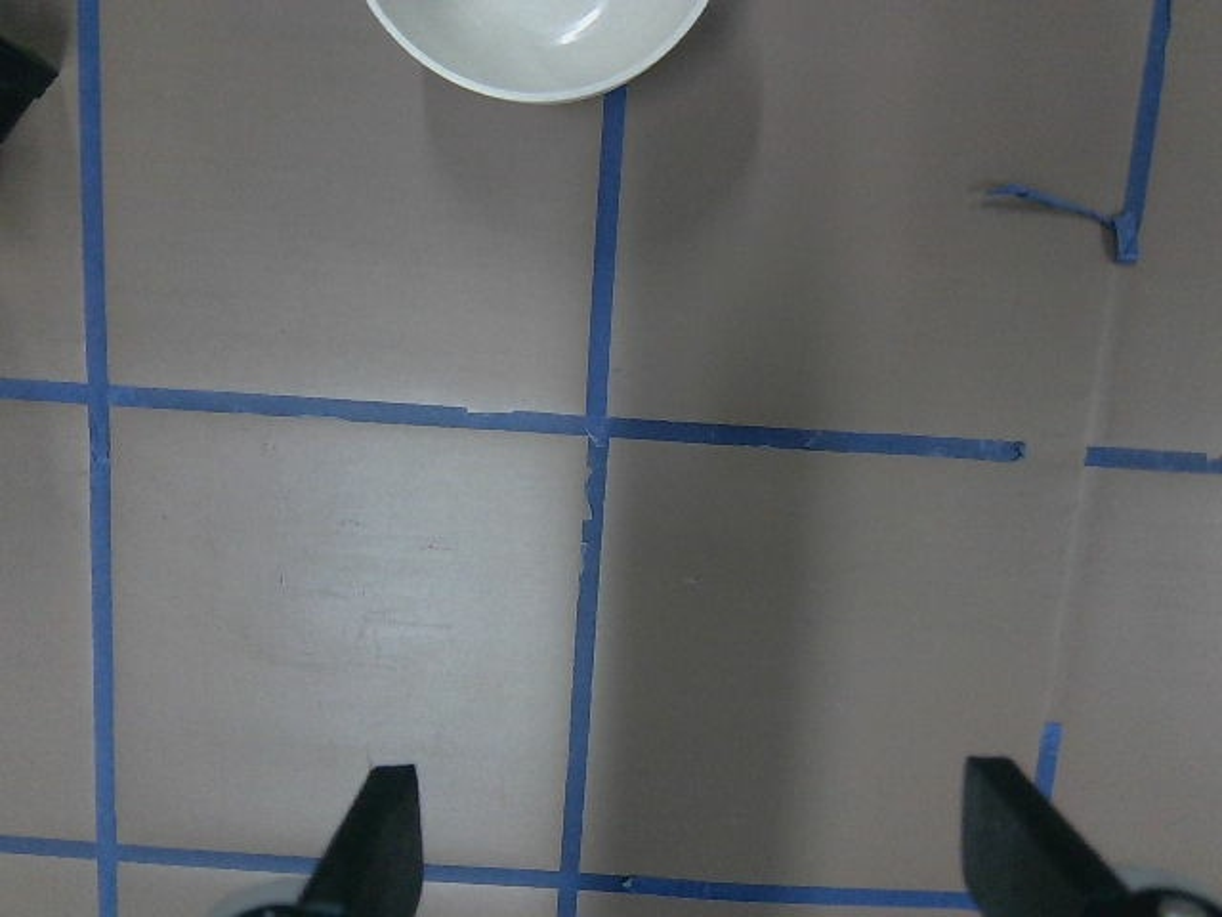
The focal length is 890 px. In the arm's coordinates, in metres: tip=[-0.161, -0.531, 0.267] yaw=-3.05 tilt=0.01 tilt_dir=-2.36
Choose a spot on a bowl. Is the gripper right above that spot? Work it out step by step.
Bowl: pixel (533, 41)
Spot straight below the gripper: (640, 519)
Error right in the picture ~ -0.044 m
Error up in the picture ~ 0.219 m
Picture right, in the arm's axes = (cos(yaw), sin(yaw)) = (cos(-3.05), sin(-3.05)) = (-0.996, -0.091)
Picture up, in the arm's axes = (-sin(yaw), cos(yaw)) = (0.091, -0.996)
Move = error right * picture right + error up * picture up = -0.044 * (-0.996, -0.091) + 0.219 * (0.091, -0.996) = (0.064, -0.214) m
Target = tip + move = (-0.161, -0.531) + (0.064, -0.214) = (-0.097, -0.745) m
Length of the move = sqrt(0.064**2 + (-0.214)**2) = 0.223 m
Lined up (within 0.02 m)? 0.223 >= 0.02, so no
